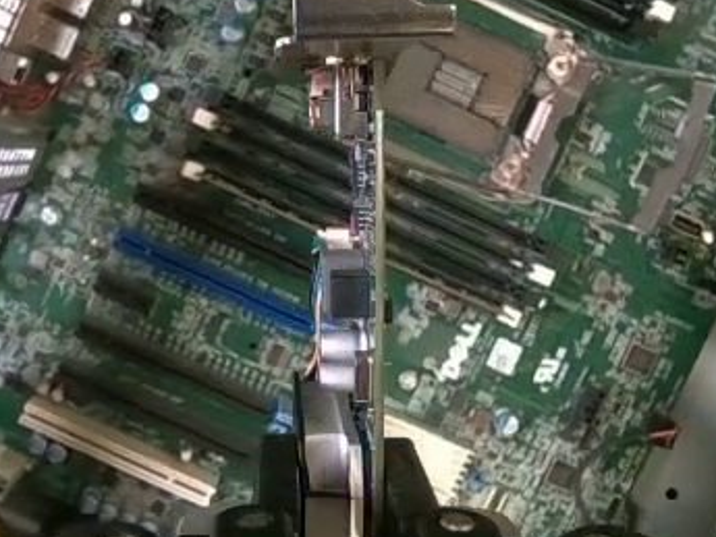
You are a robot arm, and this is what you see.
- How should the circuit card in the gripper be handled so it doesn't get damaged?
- Hold it by its edges or bracket and avoid pressing on the components or touching the contacts.
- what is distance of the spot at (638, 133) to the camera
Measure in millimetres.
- 346 millimeters or so.
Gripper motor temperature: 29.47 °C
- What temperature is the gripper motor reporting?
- 29.47 °C
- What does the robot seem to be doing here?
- It seems to be installing an expansion card in a computer motherboard or removing one from it.
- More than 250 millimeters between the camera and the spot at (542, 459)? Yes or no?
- Yes
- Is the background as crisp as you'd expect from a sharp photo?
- No, it's somewhat soft and blurry.
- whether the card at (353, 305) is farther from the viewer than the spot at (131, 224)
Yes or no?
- No
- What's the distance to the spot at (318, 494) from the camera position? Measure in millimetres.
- Approximately 133 millimeters.
